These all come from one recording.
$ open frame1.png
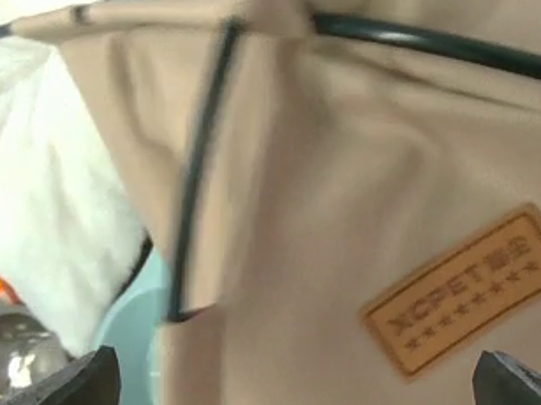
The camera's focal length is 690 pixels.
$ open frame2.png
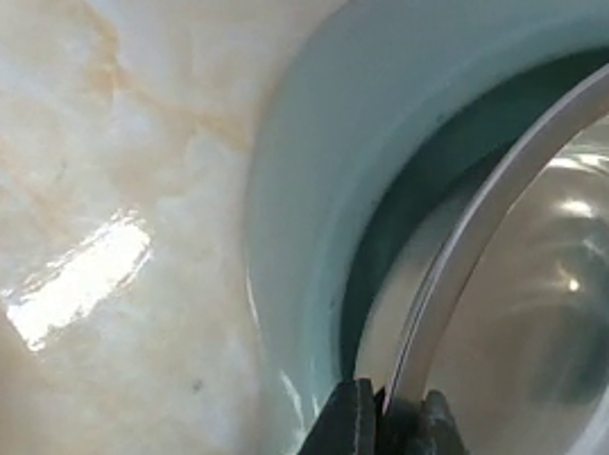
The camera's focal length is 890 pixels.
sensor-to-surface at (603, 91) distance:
12.7 cm
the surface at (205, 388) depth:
23.5 cm
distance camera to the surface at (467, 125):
17.2 cm
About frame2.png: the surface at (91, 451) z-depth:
23.8 cm
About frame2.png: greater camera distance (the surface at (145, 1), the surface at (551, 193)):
the surface at (145, 1)
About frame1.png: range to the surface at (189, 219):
19.9 cm
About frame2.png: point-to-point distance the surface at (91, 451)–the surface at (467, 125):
13.6 cm
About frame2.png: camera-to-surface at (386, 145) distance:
17.1 cm
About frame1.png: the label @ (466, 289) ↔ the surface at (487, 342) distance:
2.1 cm
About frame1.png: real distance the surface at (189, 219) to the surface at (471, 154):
8.7 cm
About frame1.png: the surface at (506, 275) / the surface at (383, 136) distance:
6.3 cm
